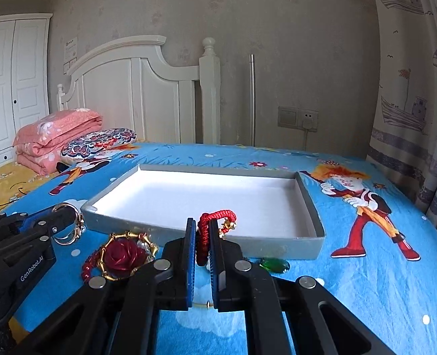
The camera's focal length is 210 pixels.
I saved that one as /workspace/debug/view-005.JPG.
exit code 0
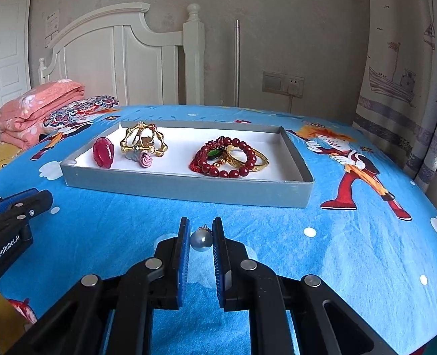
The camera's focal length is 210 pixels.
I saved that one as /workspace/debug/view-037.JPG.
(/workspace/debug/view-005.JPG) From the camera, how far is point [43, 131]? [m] 0.802 m
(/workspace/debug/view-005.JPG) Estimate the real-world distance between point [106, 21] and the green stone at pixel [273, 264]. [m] 1.647 m
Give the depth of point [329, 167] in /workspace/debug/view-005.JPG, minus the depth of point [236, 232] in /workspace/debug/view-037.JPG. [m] 0.272 m
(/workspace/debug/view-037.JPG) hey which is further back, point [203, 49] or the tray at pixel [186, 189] point [203, 49]
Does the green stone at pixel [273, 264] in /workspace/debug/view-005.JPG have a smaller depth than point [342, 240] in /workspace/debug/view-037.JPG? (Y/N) N
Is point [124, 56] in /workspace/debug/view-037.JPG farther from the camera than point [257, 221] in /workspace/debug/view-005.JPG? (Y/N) Y
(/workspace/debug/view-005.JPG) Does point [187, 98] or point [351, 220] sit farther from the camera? point [187, 98]
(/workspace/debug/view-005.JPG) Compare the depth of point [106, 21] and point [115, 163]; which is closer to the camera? point [115, 163]
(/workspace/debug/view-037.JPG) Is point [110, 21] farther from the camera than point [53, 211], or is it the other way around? point [110, 21]
